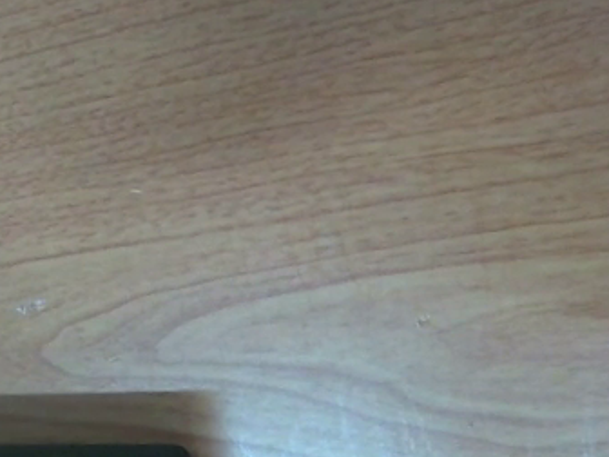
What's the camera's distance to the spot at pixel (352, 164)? Approximately 0.123 metres
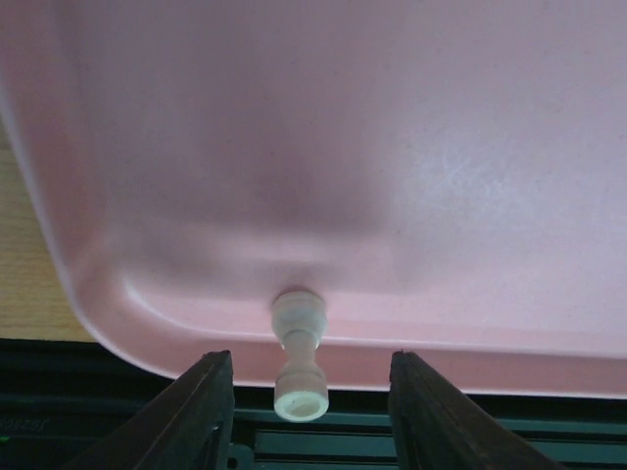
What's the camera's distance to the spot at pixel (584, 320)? Approximately 0.122 metres
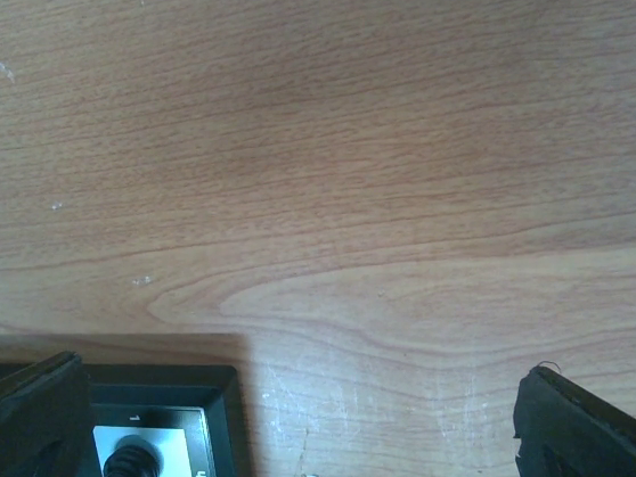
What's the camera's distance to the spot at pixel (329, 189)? Approximately 0.132 metres
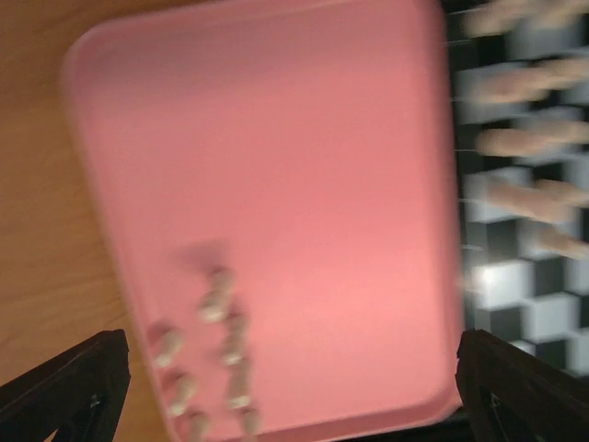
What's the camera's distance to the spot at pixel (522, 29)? Approximately 0.212 metres
